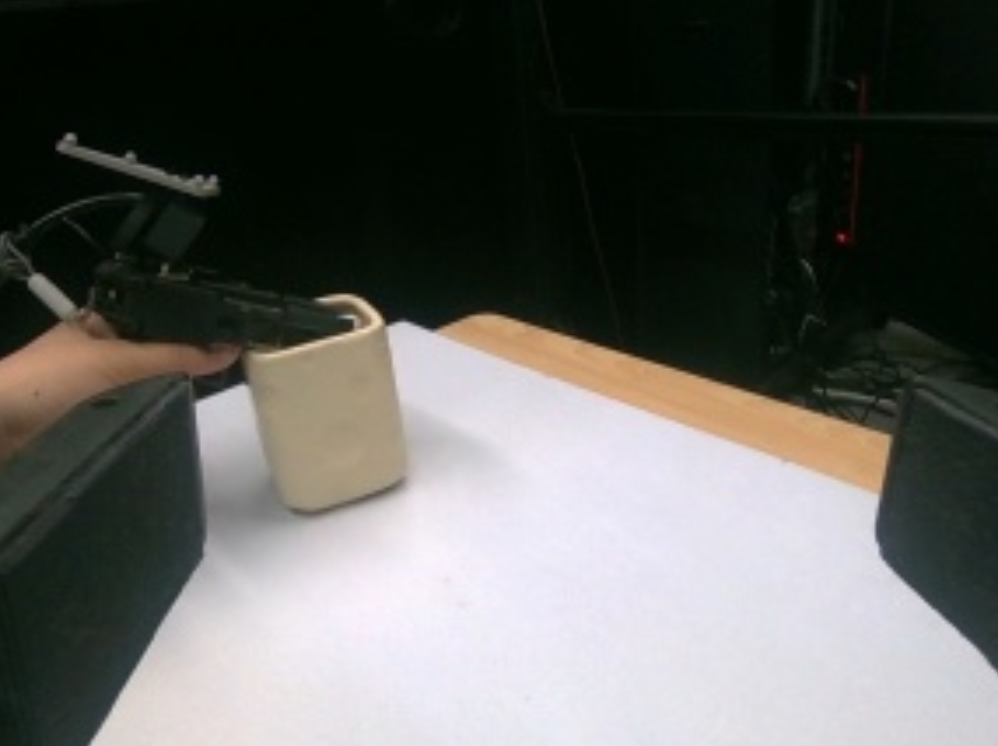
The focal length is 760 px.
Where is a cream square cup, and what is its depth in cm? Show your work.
Position in the image: (323, 387)
Edges: (255, 419), (392, 387)
Span in pixels = sqrt((392 - 255)**2 + (419 - 387)**2) = 141 px
Physical span ~ 8.0 cm
Depth = focal length * physical span / span in pixels = 760 * 8.0 / 141 = 43.1 cm
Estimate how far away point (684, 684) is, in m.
0.315
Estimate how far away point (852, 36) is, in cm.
192.7
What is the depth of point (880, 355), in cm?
197.5
